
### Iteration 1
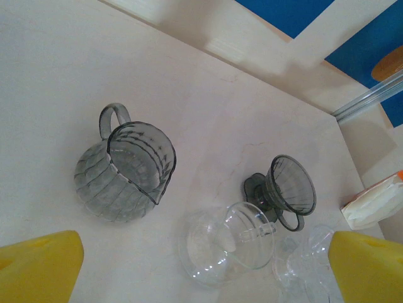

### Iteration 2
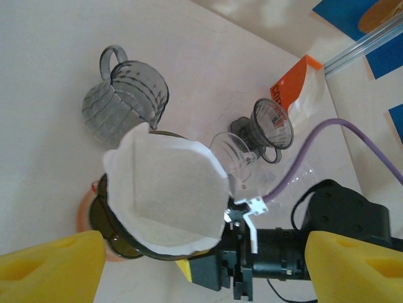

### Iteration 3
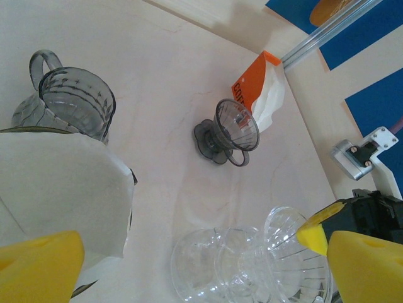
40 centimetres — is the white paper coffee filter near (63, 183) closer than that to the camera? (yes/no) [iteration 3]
yes

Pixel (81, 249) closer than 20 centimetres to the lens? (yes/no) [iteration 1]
yes

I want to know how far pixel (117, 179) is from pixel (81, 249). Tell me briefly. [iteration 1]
About 15.6 centimetres apart.

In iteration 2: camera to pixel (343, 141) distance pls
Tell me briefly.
About 79.0 centimetres.

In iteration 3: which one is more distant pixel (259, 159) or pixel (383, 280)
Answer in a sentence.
Pixel (259, 159), it's more distant.

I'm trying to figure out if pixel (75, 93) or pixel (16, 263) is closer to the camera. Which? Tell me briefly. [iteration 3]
Going with pixel (16, 263).

